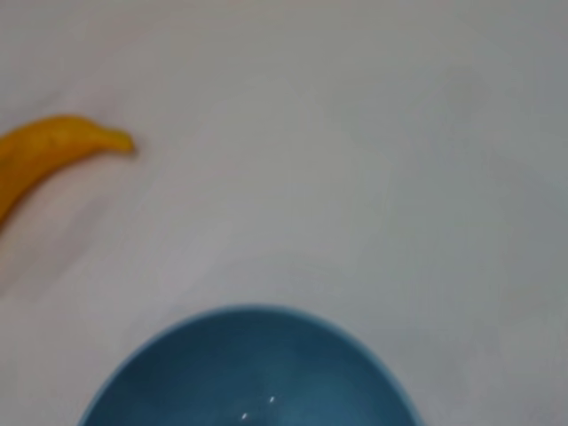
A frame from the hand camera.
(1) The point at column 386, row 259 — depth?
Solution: 12.3 in.
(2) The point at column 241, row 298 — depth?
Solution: 12.5 in.
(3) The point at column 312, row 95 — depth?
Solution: 15.7 in.
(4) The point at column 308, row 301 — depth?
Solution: 12.1 in.
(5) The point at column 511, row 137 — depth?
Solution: 13.5 in.
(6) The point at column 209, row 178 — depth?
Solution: 14.7 in.
